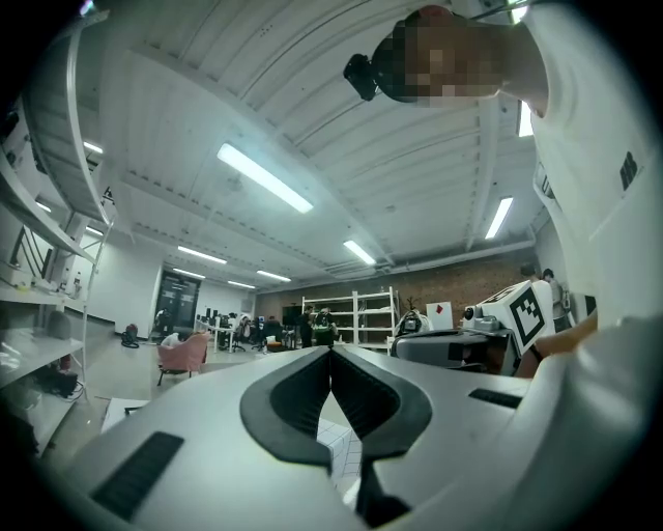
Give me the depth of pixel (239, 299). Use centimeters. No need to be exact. That's 509 cm.
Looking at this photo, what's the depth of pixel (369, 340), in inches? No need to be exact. 165 in from the camera.
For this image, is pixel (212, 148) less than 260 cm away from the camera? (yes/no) Yes
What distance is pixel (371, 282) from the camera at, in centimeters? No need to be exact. The depth is 464 cm.
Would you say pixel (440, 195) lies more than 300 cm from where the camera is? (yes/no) No
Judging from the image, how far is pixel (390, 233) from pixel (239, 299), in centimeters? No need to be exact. Estimated: 521 cm.
